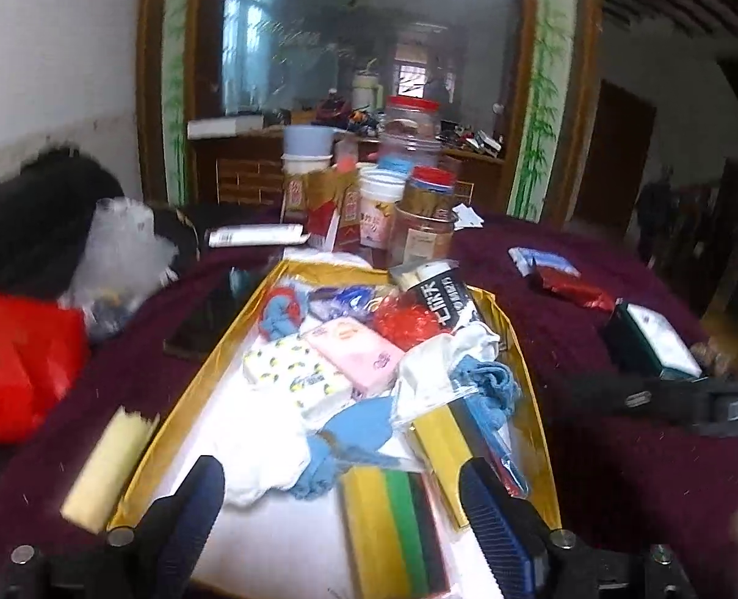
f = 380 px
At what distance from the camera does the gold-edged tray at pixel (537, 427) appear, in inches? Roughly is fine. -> I'd estimate 9in.
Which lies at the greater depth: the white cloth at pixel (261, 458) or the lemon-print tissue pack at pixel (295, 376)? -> The lemon-print tissue pack is further away.
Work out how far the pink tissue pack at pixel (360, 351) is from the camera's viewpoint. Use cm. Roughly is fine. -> 29cm.
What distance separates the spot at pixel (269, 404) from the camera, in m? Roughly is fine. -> The spot at pixel (269, 404) sits about 0.23m away.
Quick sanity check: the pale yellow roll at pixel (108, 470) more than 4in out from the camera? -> Yes
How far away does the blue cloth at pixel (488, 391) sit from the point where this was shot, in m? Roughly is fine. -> The camera is 0.25m from the blue cloth at pixel (488, 391).
